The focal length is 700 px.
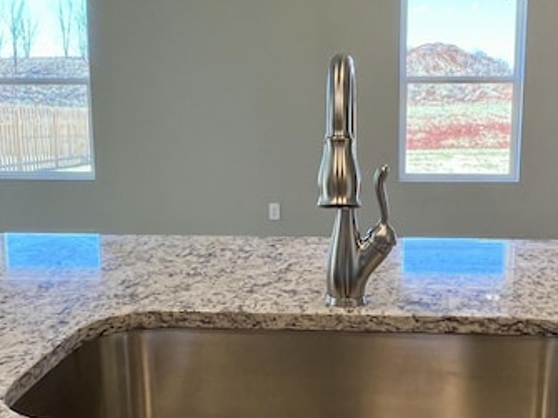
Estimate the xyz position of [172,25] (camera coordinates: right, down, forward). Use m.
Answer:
(-0.73, -1.26, 4.92)

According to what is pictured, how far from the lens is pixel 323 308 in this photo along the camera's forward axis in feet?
3.56

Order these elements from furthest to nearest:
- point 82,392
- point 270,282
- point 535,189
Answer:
point 535,189 → point 270,282 → point 82,392

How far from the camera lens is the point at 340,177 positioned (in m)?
1.06

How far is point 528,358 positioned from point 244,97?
4083 millimetres

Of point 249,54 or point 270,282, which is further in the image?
point 249,54

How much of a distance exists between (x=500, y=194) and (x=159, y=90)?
98.4 inches

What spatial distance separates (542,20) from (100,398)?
14.1 ft

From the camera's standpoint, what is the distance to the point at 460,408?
3.42 ft

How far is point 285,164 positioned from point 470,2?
167cm

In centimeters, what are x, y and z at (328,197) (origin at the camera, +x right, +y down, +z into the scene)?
(8, -2, 106)

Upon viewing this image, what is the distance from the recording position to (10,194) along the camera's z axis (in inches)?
208

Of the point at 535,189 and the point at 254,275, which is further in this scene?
the point at 535,189

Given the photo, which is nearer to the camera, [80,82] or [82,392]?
[82,392]

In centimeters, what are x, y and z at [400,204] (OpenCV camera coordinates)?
(86, -4, 490)

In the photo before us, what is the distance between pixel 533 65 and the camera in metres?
4.60

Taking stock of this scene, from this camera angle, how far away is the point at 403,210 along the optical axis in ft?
16.1

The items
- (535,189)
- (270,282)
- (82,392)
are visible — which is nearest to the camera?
(82,392)

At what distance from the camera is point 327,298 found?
3.69 feet

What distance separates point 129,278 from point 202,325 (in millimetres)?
263

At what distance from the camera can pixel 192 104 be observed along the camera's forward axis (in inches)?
196

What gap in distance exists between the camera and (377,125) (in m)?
4.82

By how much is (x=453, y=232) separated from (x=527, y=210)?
0.53 metres
